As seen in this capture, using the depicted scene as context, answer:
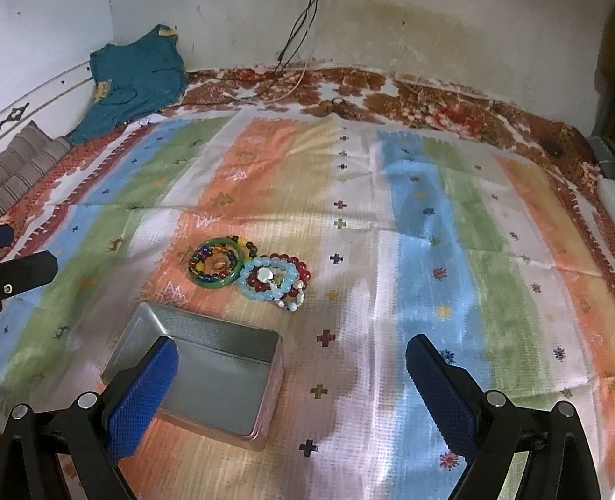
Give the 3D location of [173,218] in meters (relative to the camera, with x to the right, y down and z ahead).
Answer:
(-0.200, -0.048, 0.397)

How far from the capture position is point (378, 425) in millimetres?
221

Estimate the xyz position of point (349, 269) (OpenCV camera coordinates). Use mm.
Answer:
(53, 24, 354)

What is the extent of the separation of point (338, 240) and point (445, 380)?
31.1cm

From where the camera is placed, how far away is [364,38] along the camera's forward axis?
0.78 metres

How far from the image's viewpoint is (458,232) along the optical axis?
407 millimetres

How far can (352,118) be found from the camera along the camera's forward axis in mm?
706

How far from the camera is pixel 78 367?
0.23 metres

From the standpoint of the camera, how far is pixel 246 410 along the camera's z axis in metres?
0.23

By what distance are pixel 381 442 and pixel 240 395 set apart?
13.7 cm

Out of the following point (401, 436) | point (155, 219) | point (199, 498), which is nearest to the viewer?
point (199, 498)

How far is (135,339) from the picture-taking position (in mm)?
225

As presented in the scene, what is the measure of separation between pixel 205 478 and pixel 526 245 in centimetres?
56.8

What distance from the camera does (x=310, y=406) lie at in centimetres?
23.1

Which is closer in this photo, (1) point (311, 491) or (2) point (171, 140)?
(1) point (311, 491)

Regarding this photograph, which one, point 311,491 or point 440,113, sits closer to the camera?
point 311,491

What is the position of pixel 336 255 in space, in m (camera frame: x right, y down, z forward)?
(0.038, 0.007, 0.369)

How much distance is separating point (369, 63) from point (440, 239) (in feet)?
2.60

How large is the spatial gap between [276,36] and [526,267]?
1033mm

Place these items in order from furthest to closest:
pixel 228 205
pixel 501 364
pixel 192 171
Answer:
pixel 192 171
pixel 228 205
pixel 501 364

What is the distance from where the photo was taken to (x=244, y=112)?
70.5 centimetres

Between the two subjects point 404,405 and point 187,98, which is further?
point 187,98

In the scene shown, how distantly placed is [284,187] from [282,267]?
178 millimetres
